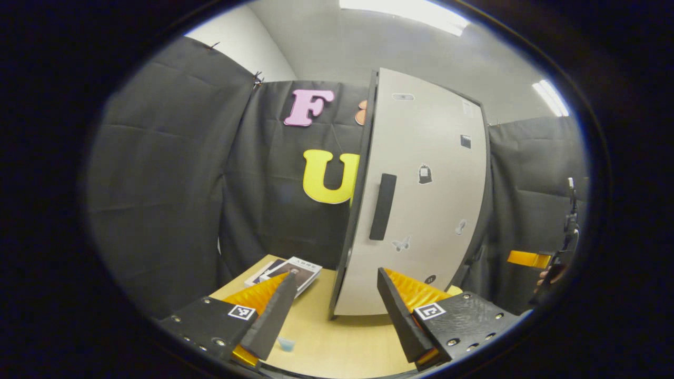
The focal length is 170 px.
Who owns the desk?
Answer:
I can't tell who owns the desk from a photo.
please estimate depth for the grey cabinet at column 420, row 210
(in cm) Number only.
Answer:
40.1
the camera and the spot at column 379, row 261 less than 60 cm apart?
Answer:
yes
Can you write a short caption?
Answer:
A robot gripper faces a pale upright panel on a desk, with colourful letters on black cloth behind.
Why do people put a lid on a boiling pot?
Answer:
A lid traps heat and steam, so the water boils faster and uses less energy.
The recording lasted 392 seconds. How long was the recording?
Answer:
The recording lasted 392 seconds.
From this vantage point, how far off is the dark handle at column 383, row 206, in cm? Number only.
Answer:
38.3
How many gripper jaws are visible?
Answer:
There are two gripper jaws visible.
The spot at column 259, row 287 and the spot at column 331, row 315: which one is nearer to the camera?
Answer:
spot at column 259, row 287
